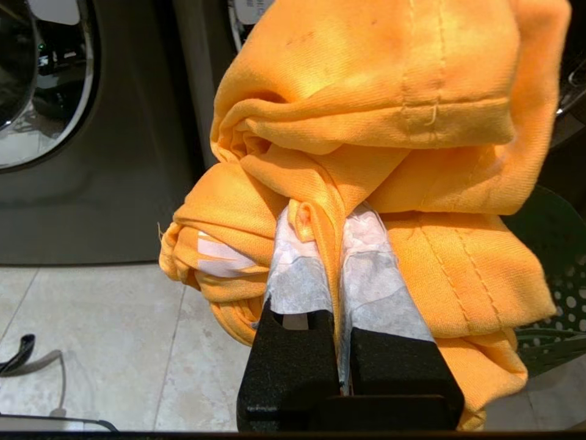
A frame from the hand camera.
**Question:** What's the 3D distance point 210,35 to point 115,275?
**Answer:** That's roughly 58.2 centimeters.

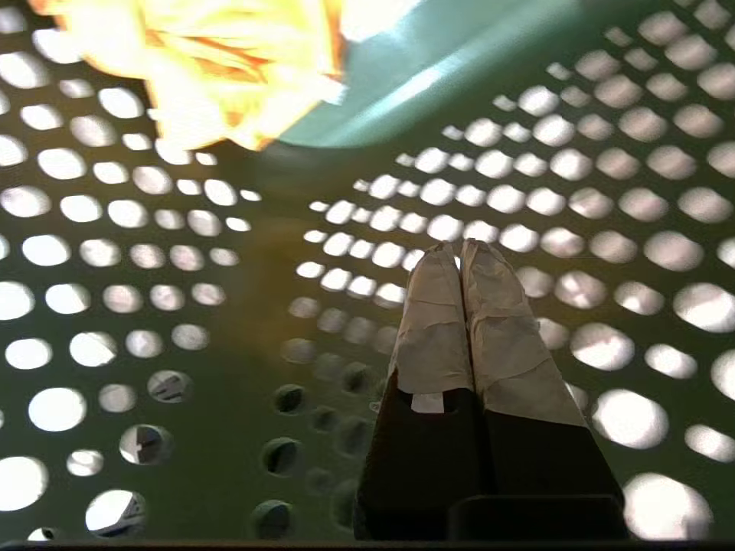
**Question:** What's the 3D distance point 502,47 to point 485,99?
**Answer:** That's roughly 3.1 centimeters.

